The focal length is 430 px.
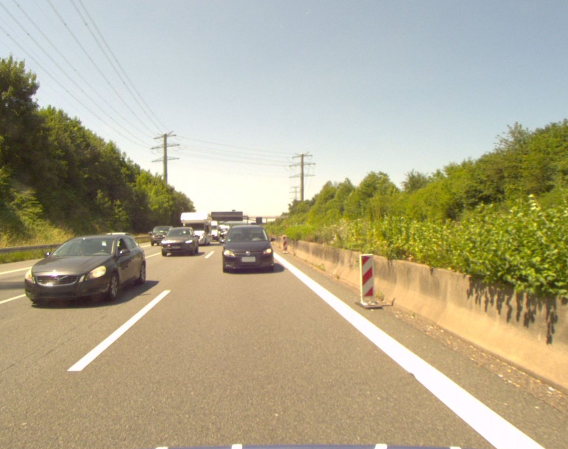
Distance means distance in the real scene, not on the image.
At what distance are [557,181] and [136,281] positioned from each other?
40.0 m

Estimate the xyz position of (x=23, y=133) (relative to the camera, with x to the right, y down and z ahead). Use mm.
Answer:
(-24995, -8682, 38276)

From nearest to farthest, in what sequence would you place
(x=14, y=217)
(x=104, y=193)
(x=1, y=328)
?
(x=1, y=328), (x=14, y=217), (x=104, y=193)

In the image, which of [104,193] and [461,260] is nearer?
[461,260]

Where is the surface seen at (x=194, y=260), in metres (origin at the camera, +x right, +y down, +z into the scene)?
(-4.77, 1.85, 21.58)

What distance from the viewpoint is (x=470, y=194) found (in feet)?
169

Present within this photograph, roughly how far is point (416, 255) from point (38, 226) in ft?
113

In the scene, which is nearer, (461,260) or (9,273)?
(461,260)

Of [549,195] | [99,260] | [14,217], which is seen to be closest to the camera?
[99,260]

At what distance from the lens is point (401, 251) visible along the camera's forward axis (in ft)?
27.5

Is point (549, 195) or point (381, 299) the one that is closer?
point (381, 299)

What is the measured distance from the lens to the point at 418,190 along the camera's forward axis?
72.3 metres

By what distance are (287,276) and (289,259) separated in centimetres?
649

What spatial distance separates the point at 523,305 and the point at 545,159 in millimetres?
45616

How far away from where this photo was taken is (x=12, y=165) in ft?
126

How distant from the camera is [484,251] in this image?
5.34m

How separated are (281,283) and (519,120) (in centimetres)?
4637

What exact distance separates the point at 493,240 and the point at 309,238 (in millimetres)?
14068

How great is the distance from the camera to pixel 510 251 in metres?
5.22

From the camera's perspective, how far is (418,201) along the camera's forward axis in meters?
67.5

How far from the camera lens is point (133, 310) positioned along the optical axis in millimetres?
8516

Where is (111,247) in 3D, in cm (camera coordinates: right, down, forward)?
(-435, 56, 1023)

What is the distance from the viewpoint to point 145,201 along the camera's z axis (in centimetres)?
6728
